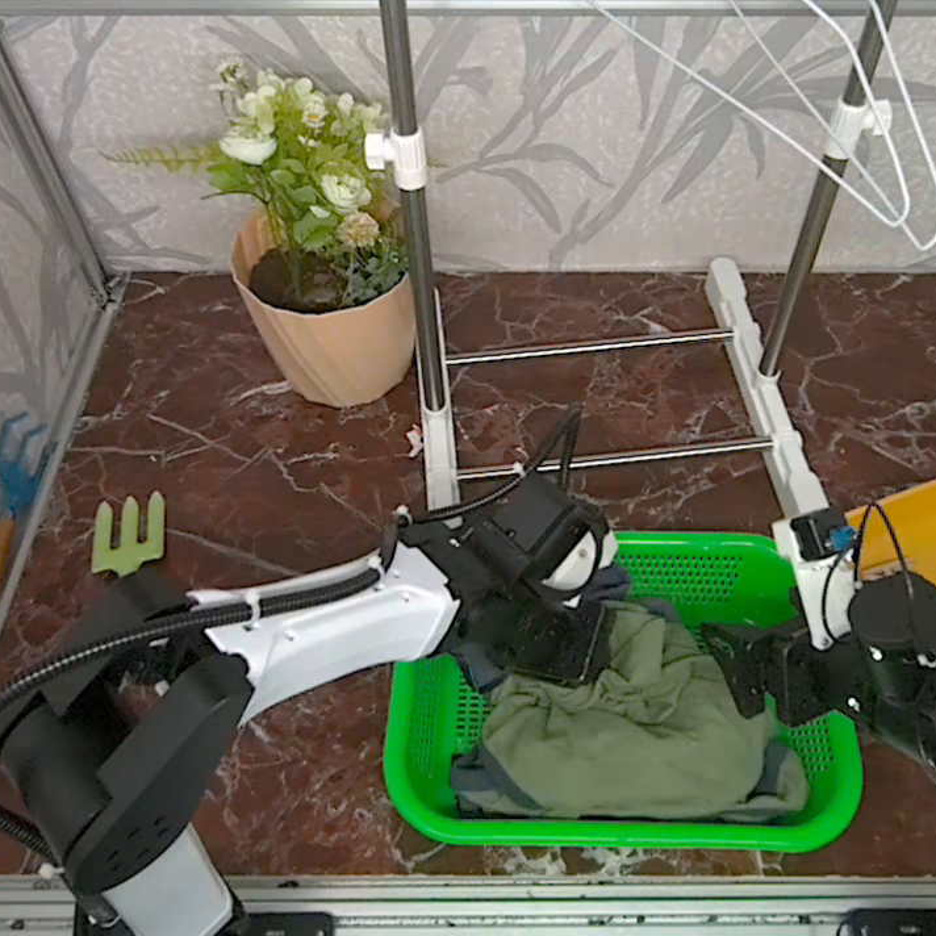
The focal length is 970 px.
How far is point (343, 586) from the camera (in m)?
0.564
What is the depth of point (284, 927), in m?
0.762
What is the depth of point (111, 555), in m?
0.976
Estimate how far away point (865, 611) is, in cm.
58.8
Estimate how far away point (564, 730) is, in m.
0.777
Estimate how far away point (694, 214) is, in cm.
120.7
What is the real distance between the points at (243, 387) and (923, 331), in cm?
81.9
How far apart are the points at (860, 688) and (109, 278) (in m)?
1.021
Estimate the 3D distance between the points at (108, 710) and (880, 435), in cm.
85.6
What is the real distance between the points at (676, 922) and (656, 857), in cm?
4.8
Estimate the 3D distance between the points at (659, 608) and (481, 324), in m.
0.454
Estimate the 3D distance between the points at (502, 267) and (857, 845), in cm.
75.1
